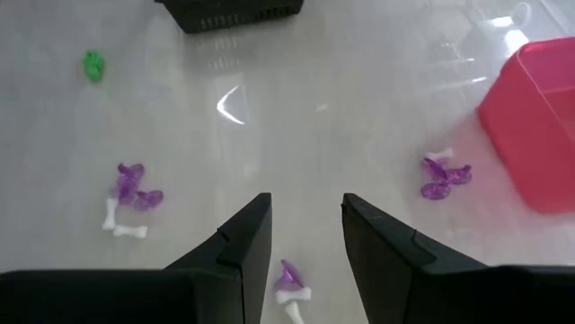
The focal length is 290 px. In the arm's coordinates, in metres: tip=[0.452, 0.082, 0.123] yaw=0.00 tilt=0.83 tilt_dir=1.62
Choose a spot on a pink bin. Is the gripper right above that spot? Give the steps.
Pink bin: at (537, 135)
Where the gripper would land: (309, 259)
Gap right in the picture ≈ 0.166 m
Gap up in the picture ≈ 0.077 m
Picture right, in the arm's axes = (cos(yaw), sin(yaw)) = (cos(0.00), sin(0.00)) = (1.000, 0.000)
Picture up, in the arm's axes = (-sin(yaw), cos(yaw)) = (0.000, 1.000)
Move = gap right × picture right + gap up × picture up = 0.166 × (1.000, 0.000) + 0.077 × (0.000, 1.000) = (0.166, 0.077) m
Goal = tip + move = (0.452, 0.082) + (0.166, 0.077) = (0.618, 0.159) m
Length of the move = √(0.166² + 0.077²) = 0.183 m
Lined up (within 0.02 m)? 0.183 ≥ 0.02, so no
